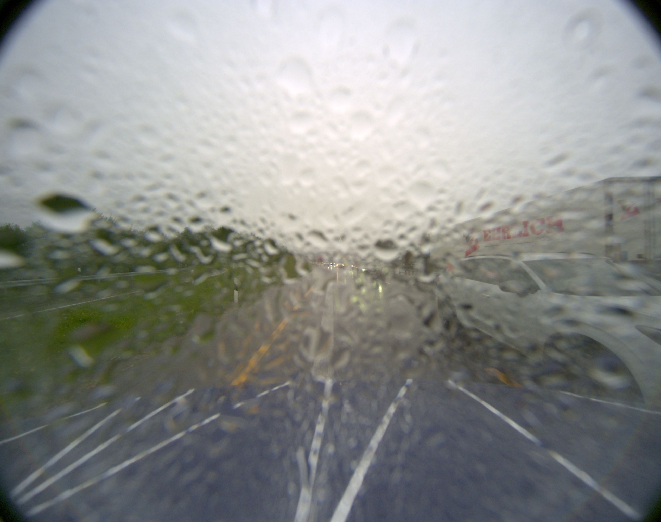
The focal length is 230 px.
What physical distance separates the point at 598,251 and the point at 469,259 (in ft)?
24.0

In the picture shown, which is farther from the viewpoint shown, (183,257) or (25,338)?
(183,257)

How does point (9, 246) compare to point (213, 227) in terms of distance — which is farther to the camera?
point (213, 227)

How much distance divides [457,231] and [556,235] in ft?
24.1

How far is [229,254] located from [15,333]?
74.7 metres

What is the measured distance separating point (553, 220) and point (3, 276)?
100ft

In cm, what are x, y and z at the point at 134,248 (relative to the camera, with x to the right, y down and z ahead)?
(-2449, -190, 2875)

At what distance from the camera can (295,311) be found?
7.81 metres

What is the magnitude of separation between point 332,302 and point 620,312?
25.4 ft

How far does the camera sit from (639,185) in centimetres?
661

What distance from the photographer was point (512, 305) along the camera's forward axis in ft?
10.3

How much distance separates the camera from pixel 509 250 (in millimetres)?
11597

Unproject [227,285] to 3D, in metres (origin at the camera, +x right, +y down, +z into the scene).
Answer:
(-7.65, 1.62, 17.10)

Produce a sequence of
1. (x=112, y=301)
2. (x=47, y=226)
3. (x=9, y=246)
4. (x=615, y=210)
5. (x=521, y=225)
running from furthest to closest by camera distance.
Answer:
1. (x=47, y=226)
2. (x=9, y=246)
3. (x=521, y=225)
4. (x=112, y=301)
5. (x=615, y=210)

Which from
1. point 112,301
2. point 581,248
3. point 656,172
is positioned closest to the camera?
point 656,172

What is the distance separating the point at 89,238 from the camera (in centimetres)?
2348

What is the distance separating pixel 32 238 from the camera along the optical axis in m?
17.8

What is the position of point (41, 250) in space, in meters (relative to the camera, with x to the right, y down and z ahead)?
(-23.03, -1.07, 18.39)

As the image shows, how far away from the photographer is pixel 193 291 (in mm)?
13903

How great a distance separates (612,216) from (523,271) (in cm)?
674

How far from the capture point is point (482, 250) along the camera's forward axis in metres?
13.7

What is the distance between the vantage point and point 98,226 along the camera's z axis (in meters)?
24.8
